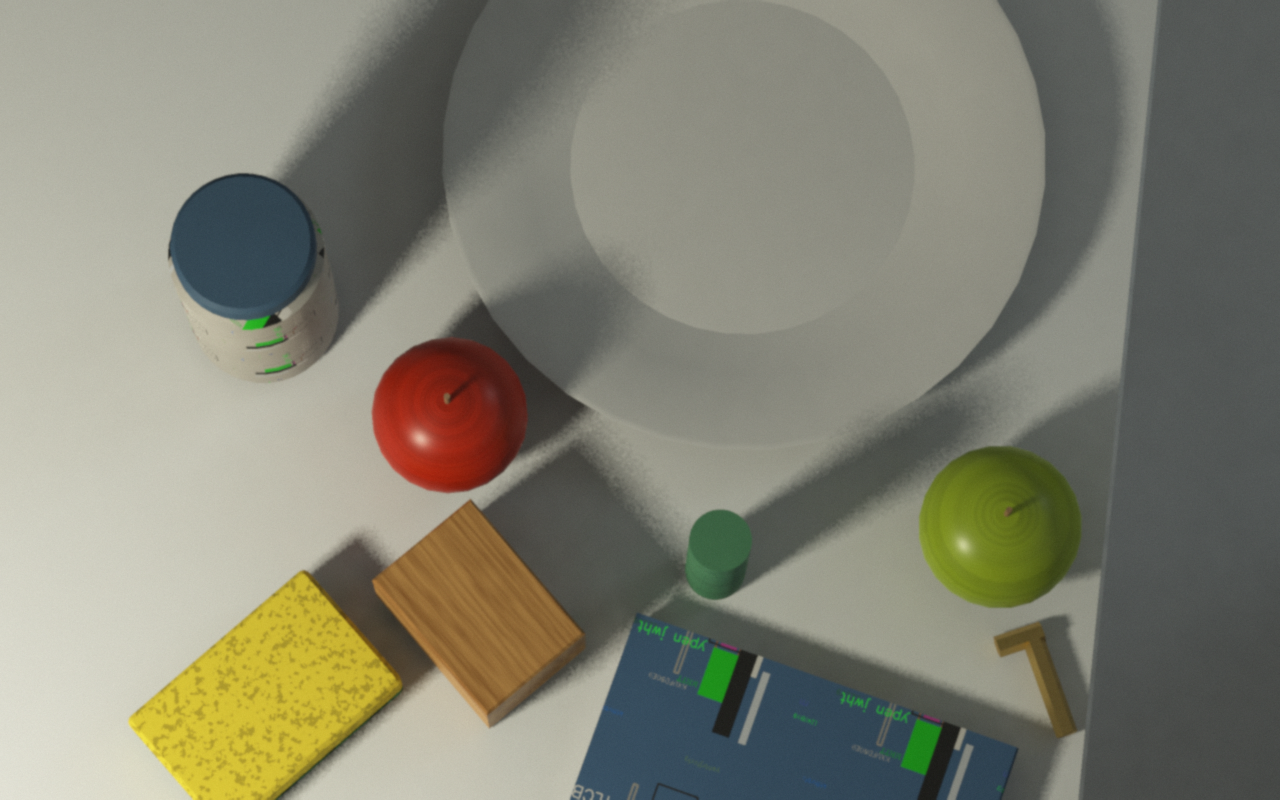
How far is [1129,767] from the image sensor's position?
9.047ft

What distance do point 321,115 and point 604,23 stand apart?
0.129 metres

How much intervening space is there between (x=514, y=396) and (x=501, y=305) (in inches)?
1.99

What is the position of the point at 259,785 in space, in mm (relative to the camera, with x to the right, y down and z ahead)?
(-157, 160, 1840)

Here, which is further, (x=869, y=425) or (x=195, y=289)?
(x=869, y=425)

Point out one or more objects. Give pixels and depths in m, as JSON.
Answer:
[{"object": "plate", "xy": [744, 202], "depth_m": 1.916}, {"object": "block", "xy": [480, 613], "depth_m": 1.838}]

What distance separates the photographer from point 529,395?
1.902 m

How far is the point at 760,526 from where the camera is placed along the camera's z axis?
6.208 feet

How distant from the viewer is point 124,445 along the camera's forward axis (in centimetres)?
189.6

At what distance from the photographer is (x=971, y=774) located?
185.7cm

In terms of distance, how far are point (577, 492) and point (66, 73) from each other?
28.8 centimetres

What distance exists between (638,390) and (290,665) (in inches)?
7.39

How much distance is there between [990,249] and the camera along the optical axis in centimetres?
189.8

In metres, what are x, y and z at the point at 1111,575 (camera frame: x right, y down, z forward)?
(0.295, 0.110, 2.781)

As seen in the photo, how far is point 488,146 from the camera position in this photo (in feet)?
6.252

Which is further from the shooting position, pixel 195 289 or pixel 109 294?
pixel 109 294

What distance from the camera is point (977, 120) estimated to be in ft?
6.279
